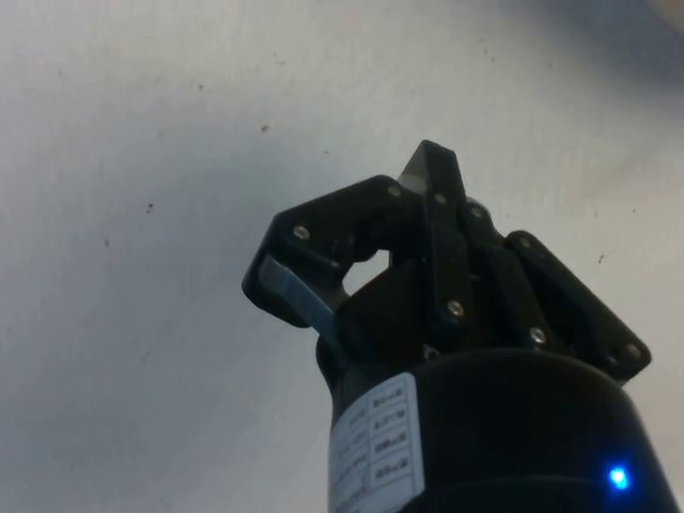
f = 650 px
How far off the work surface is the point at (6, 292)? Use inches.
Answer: 0.0 in
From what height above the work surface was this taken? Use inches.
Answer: 14.0 in
